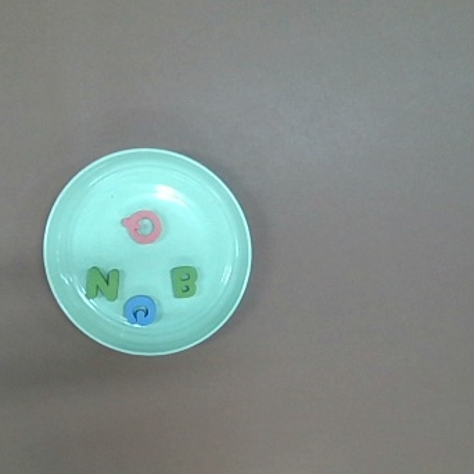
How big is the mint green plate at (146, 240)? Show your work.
Real size: about 19.9 cm
Opposite edges: (148, 148), (148, 355)
Apparent size = 355 - 148 = 207 px
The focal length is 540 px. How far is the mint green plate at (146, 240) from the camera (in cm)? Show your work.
Distance = focal length * real size / apparent size = 540 * 19.9 / 207 = 51.9 cm
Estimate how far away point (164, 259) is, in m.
0.54
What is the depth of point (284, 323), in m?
0.56
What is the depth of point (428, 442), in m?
0.60
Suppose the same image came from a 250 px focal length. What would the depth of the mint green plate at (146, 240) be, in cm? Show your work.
Distance = focal length * real size / apparent size = 250 * 19.9 / 207 = 24.0 cm
